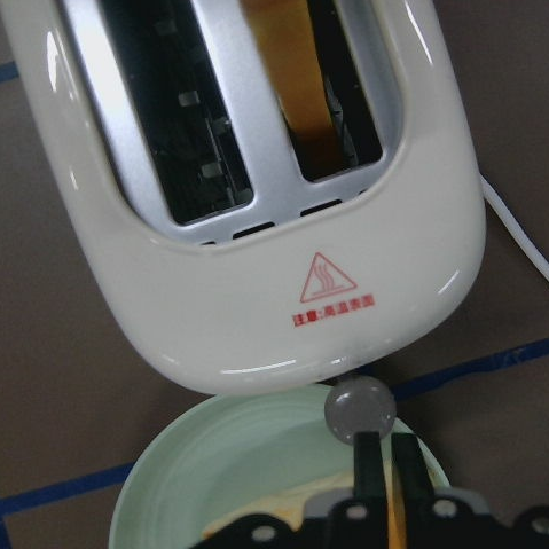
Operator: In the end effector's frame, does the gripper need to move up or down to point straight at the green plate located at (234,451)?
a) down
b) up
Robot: a
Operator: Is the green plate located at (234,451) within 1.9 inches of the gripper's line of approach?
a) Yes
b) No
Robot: b
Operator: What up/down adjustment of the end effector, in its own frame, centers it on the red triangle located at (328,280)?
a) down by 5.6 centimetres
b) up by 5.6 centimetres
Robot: b
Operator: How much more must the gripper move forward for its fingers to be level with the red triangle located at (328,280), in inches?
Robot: 0.2 inches
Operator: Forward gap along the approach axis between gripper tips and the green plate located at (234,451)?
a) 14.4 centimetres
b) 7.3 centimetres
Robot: a
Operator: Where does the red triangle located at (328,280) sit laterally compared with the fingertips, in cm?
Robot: left by 1.7 centimetres
